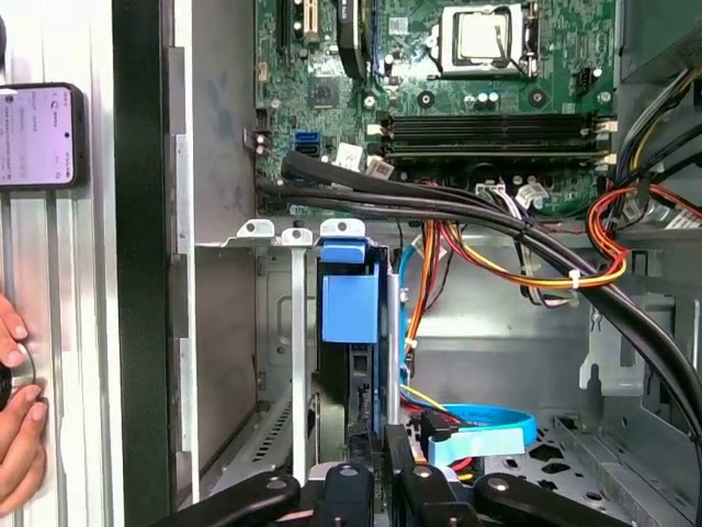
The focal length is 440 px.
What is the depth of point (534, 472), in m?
0.247
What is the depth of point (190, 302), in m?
0.164
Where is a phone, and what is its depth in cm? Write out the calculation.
Position in the image: (42, 115)
Edges: (42, 84), (44, 189)
Span in pixels = √((44 − 42)² + (189 − 84)²) = 105 px
Actual span ≈ 7.9 cm
Depth = focal length × actual span ÷ span in pixels = 440 × 7.9 ÷ 105 = 33.1 cm
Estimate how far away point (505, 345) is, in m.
0.317
